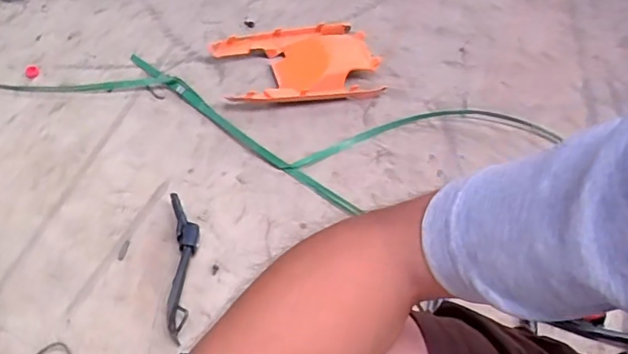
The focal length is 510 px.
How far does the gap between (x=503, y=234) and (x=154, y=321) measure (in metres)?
0.664

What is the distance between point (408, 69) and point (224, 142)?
503 millimetres

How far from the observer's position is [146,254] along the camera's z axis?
877 millimetres

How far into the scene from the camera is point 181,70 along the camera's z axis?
3.862ft

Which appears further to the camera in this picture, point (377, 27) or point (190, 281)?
point (377, 27)

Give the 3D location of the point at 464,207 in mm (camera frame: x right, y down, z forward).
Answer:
(82, 17, 302)

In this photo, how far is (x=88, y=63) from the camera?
3.925 feet

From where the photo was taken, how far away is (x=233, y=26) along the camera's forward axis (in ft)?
4.433

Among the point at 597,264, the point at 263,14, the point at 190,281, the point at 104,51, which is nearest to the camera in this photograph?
the point at 597,264

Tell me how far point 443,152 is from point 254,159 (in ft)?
1.287

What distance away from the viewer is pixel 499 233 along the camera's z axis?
28.3cm

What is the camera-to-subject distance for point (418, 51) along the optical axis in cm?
135.2

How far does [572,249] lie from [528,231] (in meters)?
0.021

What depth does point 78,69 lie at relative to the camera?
1170mm

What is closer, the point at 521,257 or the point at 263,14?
the point at 521,257

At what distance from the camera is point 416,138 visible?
1.129 meters

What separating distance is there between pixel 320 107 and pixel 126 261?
1.786ft

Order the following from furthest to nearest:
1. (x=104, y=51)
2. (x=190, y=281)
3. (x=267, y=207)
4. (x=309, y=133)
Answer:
(x=104, y=51) > (x=309, y=133) > (x=267, y=207) > (x=190, y=281)

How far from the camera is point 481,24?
148.1cm

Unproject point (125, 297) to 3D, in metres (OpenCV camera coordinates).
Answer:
(-0.314, 0.200, 0.817)

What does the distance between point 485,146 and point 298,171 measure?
1.307ft

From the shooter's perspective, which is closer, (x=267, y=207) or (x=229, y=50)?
(x=267, y=207)

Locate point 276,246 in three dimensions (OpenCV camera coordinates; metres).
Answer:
(-0.069, 0.123, 0.915)
